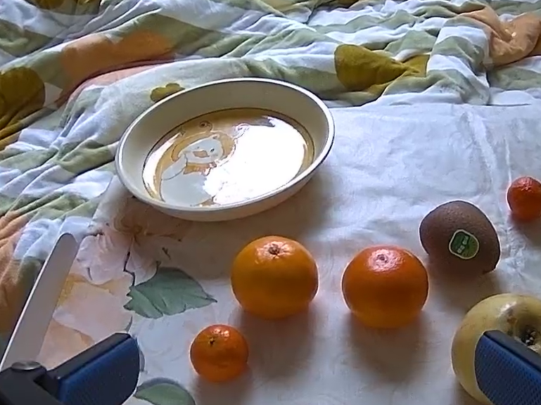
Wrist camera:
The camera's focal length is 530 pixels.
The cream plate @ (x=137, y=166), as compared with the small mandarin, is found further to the left in the image.
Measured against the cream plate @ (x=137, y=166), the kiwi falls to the right in the image.
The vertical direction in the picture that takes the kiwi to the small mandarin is down.
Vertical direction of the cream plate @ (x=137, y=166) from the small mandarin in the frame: up
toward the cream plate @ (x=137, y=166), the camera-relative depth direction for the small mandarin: farther
